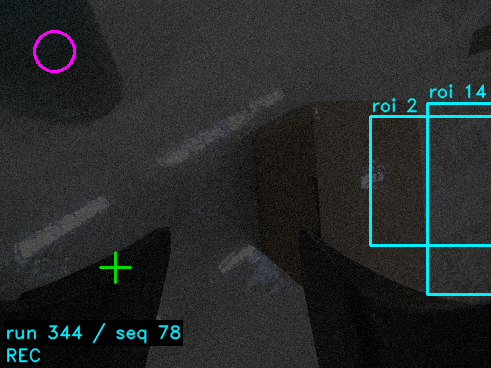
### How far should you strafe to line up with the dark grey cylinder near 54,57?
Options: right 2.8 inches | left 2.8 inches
left 2.8 inches

